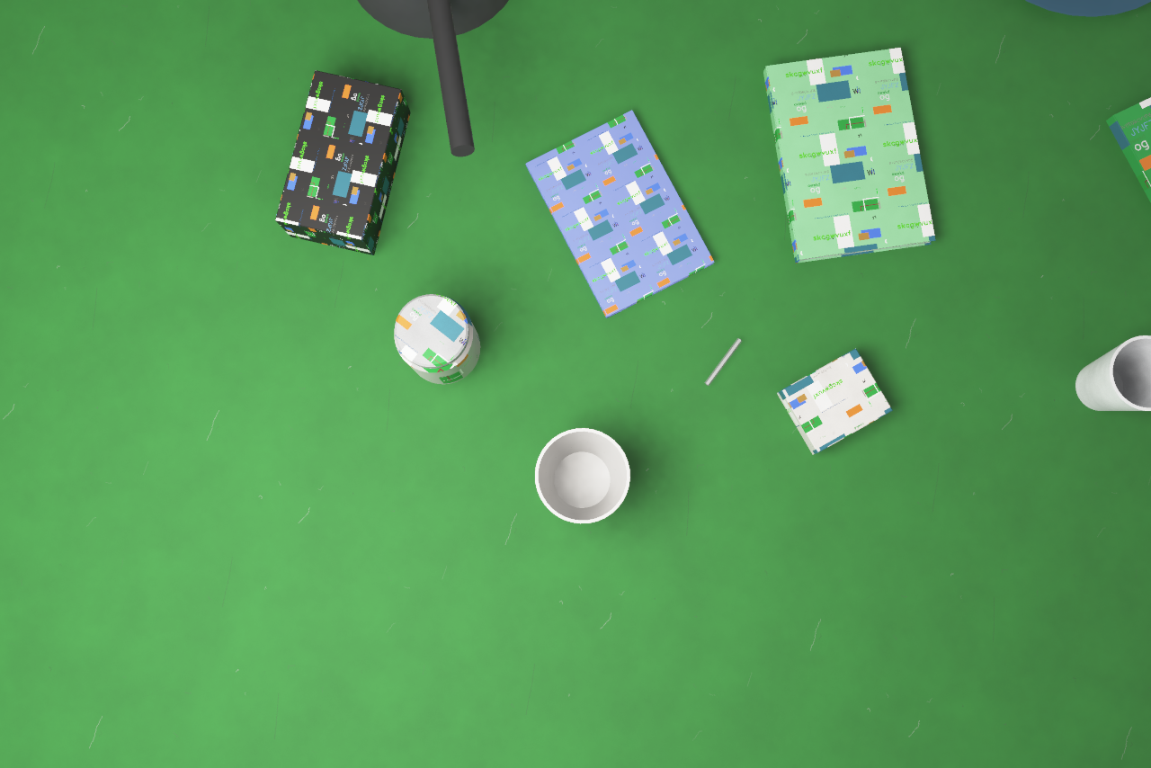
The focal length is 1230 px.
How far is the spot at pixel (551, 177) from where the picture was taken? Give it in m. Leave out the unit.
Answer: 1.26
Depth estimate for the cup located at (582, 476), please. Give it in m. Leave out the unit.
Answer: 1.23
Is the box located at (834, 401) less than 2 metres from the camera? Yes or no?
Answer: Yes
Does the gap between the lens and the spot at pixel (660, 165) exceed 2 metres? Yes or no?
Answer: No
Compute the depth of the spot at pixel (901, 220) in camera coordinates. Give it in m. Leave out the unit.
Answer: 1.25
